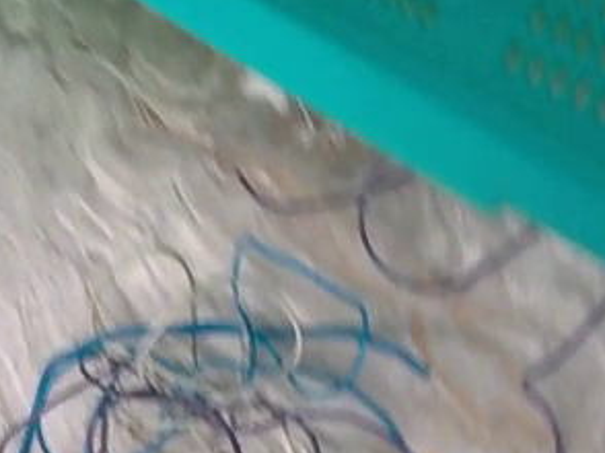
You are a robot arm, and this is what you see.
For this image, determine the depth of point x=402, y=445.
About 10.5in from the camera.
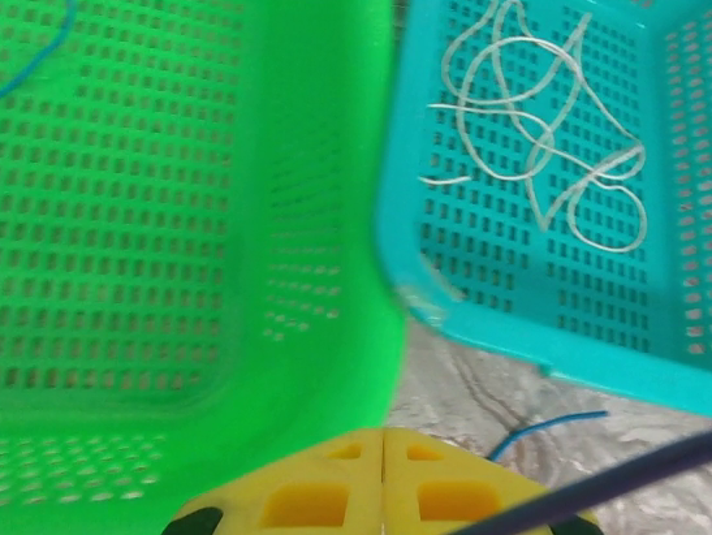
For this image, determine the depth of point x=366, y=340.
About 5.8in from the camera.
